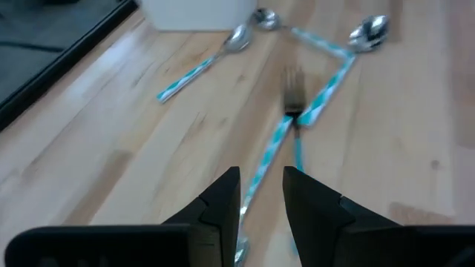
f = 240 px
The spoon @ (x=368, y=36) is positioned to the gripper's right.
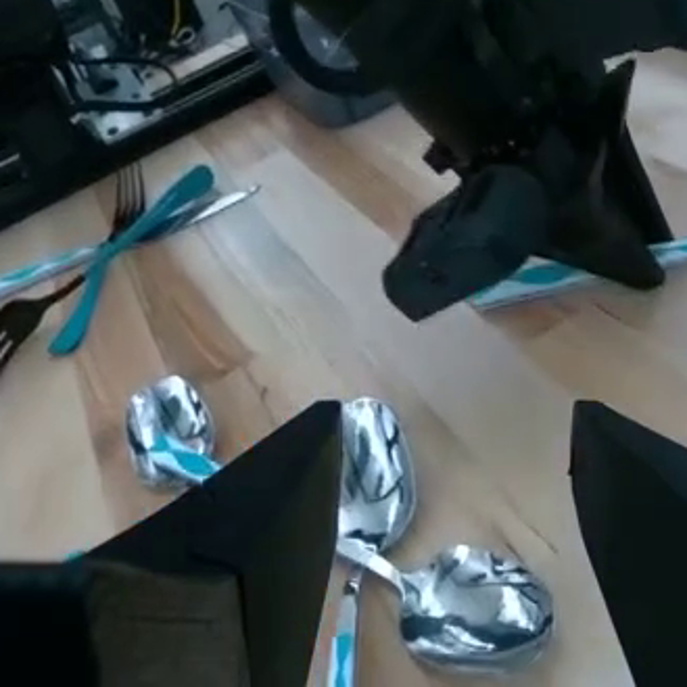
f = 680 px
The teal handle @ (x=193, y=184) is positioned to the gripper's left.
